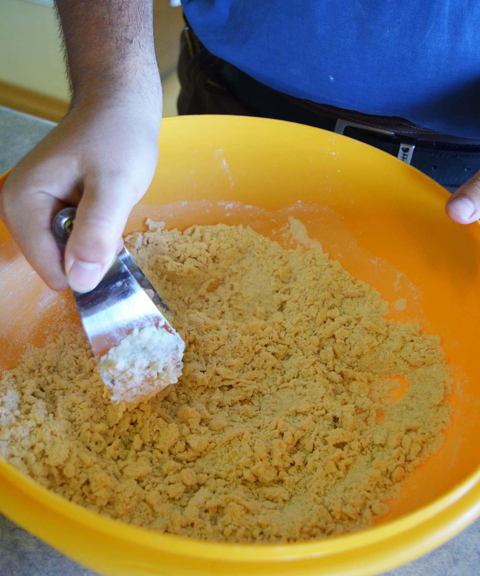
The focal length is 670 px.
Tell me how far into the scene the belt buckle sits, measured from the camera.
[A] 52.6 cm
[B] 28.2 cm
A

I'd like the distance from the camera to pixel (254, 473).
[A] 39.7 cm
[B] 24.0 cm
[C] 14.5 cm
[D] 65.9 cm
A

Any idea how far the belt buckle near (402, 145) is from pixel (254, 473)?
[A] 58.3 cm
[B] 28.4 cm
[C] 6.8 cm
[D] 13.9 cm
B

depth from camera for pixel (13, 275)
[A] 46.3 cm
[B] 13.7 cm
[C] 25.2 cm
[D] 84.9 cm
A

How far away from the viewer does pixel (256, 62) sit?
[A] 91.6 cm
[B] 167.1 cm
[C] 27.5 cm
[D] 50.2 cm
D

